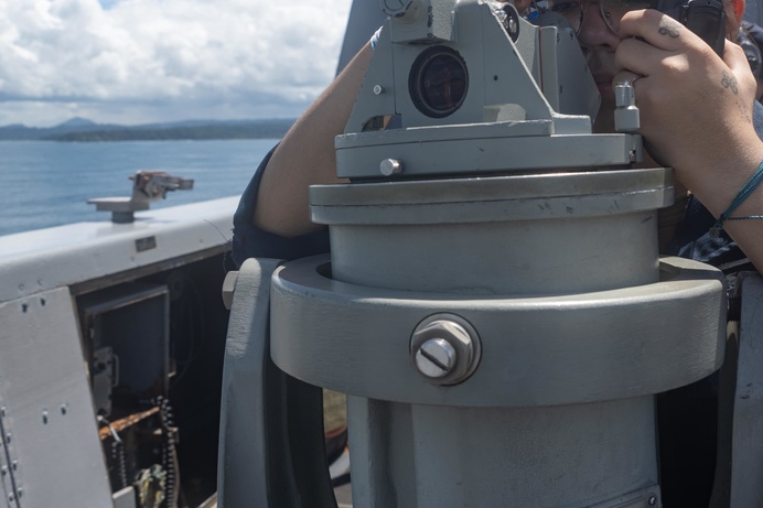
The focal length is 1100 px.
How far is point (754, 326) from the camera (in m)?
0.850
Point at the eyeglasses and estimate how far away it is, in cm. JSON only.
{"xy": [608, 3], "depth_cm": 107.4}
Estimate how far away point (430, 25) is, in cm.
79.5
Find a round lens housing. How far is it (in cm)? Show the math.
Location: (438, 82)
Opposite edges: (434, 118), (442, 45)
Size in pixels = sqrt((442 - 434)**2 + (118 - 45)**2) = 73 px
Actual size ~ 5.5 cm
Distance from the camera = focal length * actual size / size in pixels = 1100 * 5.5 / 73 = 82.9 cm
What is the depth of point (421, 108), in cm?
81.5
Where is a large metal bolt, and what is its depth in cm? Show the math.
Location: (446, 348)
Opposite edges: (419, 324), (471, 374)
Size in pixels = sqrt((471 - 419)**2 + (374 - 324)**2) = 72 px
Actual size ~ 4.8 cm
Distance from the camera = focal length * actual size / size in pixels = 1100 * 4.8 / 72 = 73.3 cm
